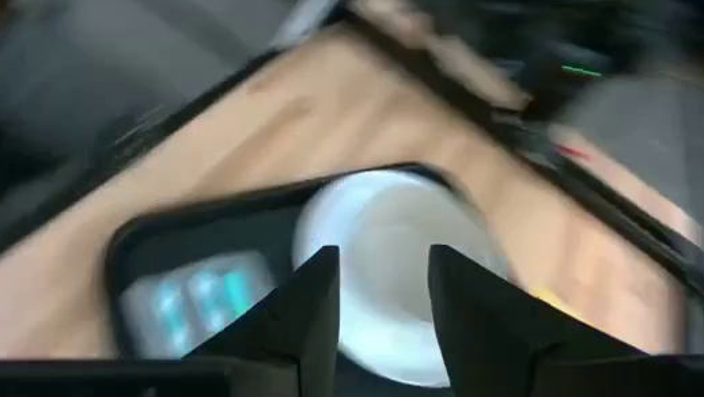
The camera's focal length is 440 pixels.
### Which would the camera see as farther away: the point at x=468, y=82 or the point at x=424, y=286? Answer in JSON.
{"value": "point at x=468, y=82"}

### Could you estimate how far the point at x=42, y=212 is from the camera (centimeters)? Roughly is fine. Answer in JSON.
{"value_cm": 43}

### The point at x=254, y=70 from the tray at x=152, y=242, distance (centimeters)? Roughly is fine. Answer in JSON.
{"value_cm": 30}

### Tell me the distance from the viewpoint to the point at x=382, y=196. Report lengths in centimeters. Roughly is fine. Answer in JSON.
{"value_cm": 55}

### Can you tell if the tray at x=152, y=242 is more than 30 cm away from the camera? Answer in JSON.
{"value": true}

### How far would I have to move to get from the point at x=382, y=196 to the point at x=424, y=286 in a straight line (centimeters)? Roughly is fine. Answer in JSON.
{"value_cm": 12}

